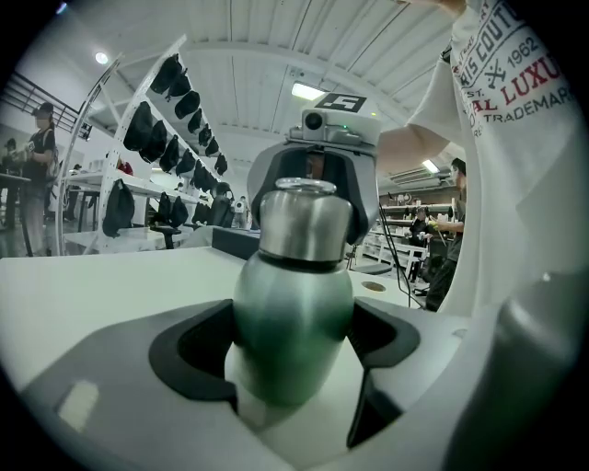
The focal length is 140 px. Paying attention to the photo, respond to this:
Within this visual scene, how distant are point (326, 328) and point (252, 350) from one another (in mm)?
53

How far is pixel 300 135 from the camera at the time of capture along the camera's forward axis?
141mm

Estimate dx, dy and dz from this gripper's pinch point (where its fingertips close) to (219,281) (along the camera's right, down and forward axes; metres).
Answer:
(-0.139, 0.035, 0.121)

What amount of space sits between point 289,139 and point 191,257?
1.172ft

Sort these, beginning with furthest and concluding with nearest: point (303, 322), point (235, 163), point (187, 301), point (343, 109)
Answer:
point (235, 163) → point (187, 301) → point (343, 109) → point (303, 322)

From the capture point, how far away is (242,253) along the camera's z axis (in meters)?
0.384

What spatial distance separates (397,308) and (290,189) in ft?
0.333

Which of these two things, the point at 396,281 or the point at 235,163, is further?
the point at 235,163

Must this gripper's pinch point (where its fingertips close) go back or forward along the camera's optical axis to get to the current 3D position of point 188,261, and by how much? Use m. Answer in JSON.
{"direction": "forward", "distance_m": 0.174}

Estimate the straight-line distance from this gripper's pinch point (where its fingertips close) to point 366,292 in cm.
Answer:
22.5

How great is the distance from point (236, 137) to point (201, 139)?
6.895 feet

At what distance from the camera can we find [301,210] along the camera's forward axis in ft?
0.243

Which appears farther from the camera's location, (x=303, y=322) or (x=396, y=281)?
(x=396, y=281)

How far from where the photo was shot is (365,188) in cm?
9.7

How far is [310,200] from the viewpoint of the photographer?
0.240 feet

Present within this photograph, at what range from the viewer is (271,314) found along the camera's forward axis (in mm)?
72

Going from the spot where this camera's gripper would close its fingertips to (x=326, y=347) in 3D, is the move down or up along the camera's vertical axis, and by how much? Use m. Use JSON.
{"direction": "down", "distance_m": 0.024}

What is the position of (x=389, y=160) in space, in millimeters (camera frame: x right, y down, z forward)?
(2523, -1858, 2875)

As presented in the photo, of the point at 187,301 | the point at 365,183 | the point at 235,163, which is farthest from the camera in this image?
the point at 235,163

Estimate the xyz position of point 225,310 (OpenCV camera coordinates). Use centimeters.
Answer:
(-4.6, 5.5, 8.5)

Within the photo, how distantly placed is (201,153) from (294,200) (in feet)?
6.255

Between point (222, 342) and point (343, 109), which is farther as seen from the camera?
point (343, 109)

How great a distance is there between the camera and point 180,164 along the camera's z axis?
0.853 meters

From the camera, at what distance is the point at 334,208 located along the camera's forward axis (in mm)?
76

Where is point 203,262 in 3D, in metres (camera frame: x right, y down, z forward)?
(-0.212, 0.072, 0.301)

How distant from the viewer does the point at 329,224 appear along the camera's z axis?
0.076 m

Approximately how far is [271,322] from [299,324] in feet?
0.052
